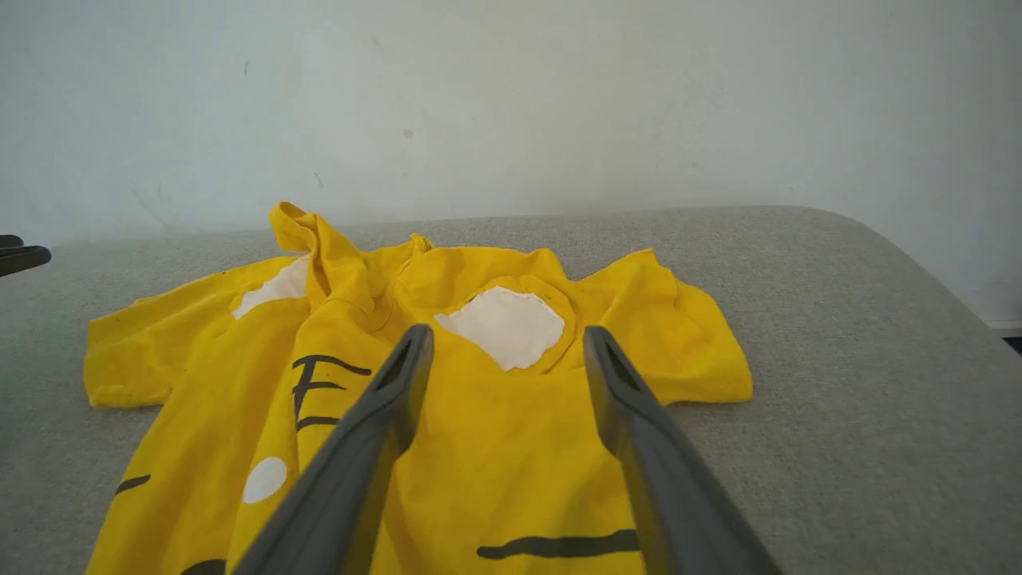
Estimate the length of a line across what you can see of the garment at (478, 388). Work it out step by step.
Physical size ~ 34.2 cm
Endpoints: (86, 388), (751, 388)
Apparent size = 751 - 86 = 665 px
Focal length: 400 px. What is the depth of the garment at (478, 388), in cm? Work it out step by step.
Depth = focal length * physical size / apparent size = 400 * 34.2 / 665 = 20.6 cm
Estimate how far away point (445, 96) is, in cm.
39.2
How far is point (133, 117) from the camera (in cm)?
42.9
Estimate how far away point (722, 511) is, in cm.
6.0
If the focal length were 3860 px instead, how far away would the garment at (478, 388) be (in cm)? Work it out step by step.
Depth = focal length * physical size / apparent size = 3860 * 34.2 / 665 = 198.5 cm
